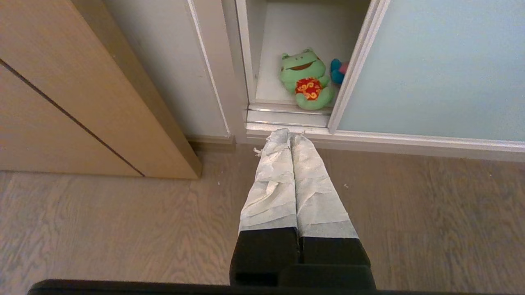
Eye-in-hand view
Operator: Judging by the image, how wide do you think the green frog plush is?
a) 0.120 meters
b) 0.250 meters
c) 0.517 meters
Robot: a) 0.120 meters
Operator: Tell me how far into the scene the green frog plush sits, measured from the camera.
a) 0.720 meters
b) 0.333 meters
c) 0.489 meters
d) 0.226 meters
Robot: a) 0.720 meters
